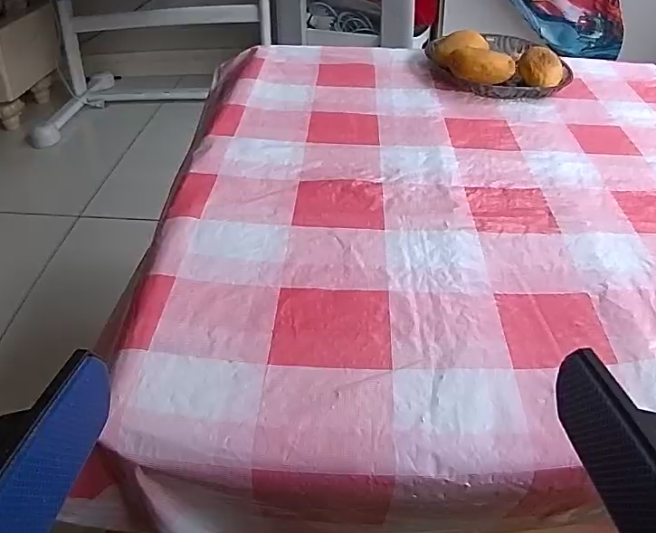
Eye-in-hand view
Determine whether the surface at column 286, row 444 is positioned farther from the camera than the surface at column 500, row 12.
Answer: No.
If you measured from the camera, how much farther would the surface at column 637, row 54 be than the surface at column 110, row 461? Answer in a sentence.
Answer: The surface at column 637, row 54 is more remote from the camera than the surface at column 110, row 461 by 1.05 m.
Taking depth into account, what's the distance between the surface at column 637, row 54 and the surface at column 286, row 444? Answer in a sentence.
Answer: Measured in 3D, the distance from the surface at column 637, row 54 to the surface at column 286, row 444 is 1.50 m.
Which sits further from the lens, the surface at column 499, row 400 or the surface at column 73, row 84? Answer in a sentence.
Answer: Between the surface at column 73, row 84 and the surface at column 499, row 400, the greater distance from the camera belongs to the surface at column 73, row 84.
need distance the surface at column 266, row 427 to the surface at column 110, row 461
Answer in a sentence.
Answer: Measured point to point, the surface at column 266, row 427 and the surface at column 110, row 461 are 0.07 m apart.
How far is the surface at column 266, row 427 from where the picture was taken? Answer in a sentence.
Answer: By my estimate, the surface at column 266, row 427 is 0.22 m from the camera.
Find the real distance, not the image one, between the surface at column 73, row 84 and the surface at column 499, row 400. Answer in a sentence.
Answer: The Euclidean distance from the surface at column 73, row 84 to the surface at column 499, row 400 measures 1.57 m.
